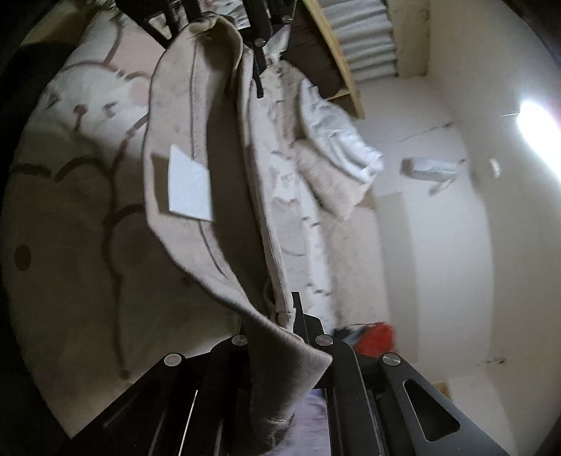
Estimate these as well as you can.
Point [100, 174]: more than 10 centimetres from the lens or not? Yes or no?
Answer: Yes
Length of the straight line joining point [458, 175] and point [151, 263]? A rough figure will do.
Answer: ~154 centimetres
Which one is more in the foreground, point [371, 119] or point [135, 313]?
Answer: Point [135, 313]
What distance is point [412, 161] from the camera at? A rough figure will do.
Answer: ~110 centimetres
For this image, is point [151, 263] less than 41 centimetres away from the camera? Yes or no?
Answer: Yes
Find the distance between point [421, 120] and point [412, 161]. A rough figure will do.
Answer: ~35 centimetres
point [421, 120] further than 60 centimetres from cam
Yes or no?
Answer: Yes
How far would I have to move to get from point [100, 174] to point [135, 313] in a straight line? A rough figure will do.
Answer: ~16 centimetres
